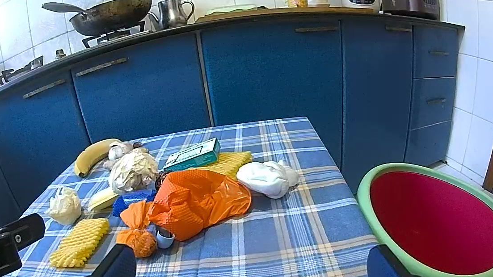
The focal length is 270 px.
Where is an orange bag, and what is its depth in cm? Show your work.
Location: (195, 199)
Opposite edges: (170, 172), (198, 232)
Size in the image = √((198 - 170)² + (232 - 172)²) = 66 px
Real size ≈ 7.2 cm
Depth = focal length · real size / size in the image = 270 · 7.2 / 66 = 29.5 cm
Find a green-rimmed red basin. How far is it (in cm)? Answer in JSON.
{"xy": [446, 229], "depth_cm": 38.9}
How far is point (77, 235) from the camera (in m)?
0.289
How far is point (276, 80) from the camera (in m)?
0.818
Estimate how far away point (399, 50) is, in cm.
90.5
